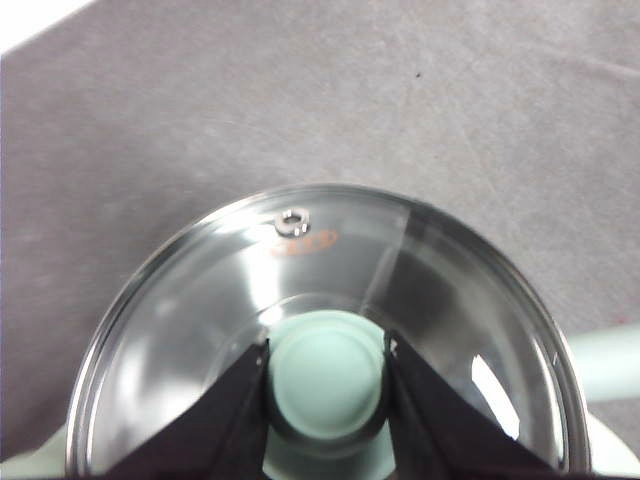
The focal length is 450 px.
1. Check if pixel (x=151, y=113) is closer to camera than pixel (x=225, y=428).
nope
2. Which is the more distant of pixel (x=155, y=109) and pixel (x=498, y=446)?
pixel (x=155, y=109)
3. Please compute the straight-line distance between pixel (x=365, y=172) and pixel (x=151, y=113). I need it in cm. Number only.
18.5
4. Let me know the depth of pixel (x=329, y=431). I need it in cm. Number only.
9.8
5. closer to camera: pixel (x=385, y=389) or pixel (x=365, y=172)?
pixel (x=385, y=389)
